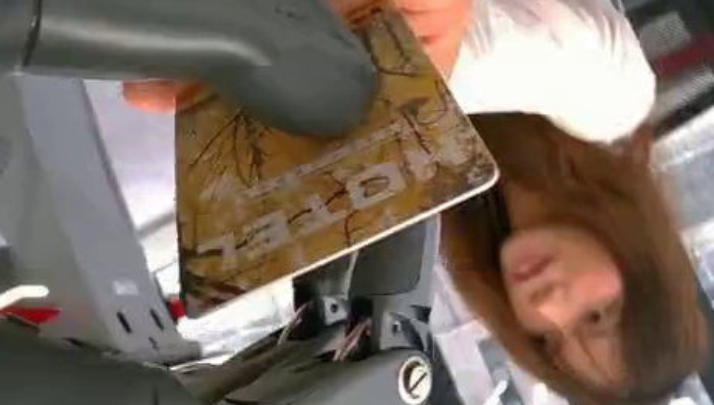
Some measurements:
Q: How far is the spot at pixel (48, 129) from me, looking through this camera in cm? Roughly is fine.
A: 130 centimetres
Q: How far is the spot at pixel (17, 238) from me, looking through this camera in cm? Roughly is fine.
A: 122 centimetres
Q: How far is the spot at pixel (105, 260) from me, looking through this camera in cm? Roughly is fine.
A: 124 centimetres
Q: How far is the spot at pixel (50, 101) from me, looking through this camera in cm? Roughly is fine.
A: 135 centimetres
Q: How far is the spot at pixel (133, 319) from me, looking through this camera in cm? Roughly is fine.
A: 121 centimetres
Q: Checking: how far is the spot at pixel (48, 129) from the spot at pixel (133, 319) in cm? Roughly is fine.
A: 42 centimetres
